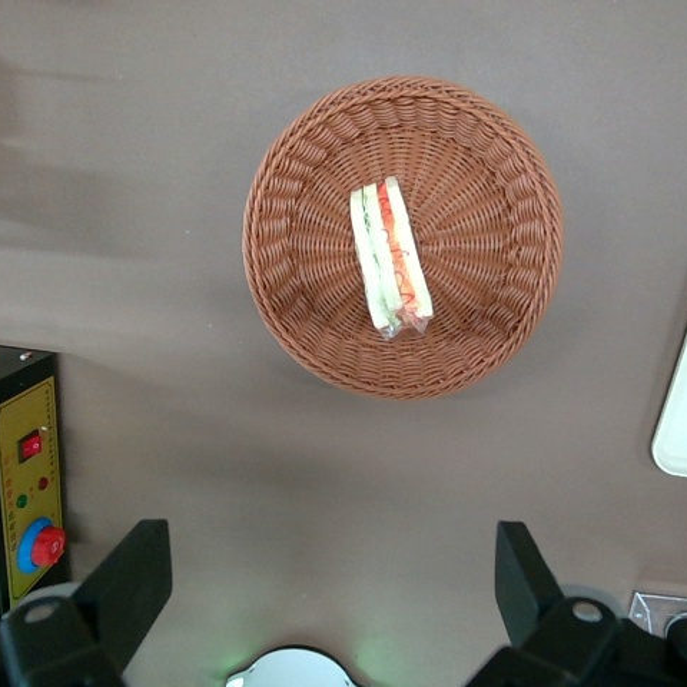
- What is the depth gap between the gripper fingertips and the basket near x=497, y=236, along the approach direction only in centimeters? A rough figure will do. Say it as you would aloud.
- forty centimetres
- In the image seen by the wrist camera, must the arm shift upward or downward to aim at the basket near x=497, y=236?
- up
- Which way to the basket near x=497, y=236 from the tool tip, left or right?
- right
